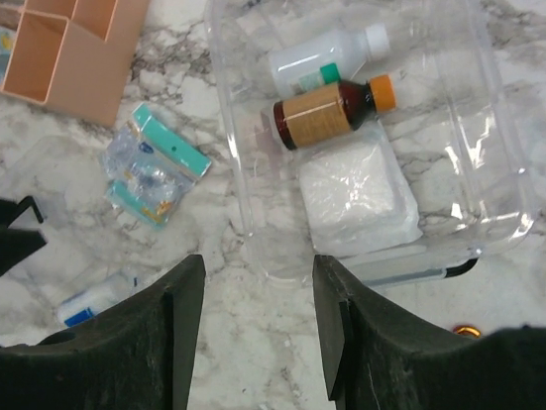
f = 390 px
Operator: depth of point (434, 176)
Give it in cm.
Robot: 32.8cm
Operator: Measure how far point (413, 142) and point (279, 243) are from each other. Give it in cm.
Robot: 15.0cm
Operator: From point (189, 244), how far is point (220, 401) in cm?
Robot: 16.0cm
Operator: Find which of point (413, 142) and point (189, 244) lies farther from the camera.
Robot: point (189, 244)
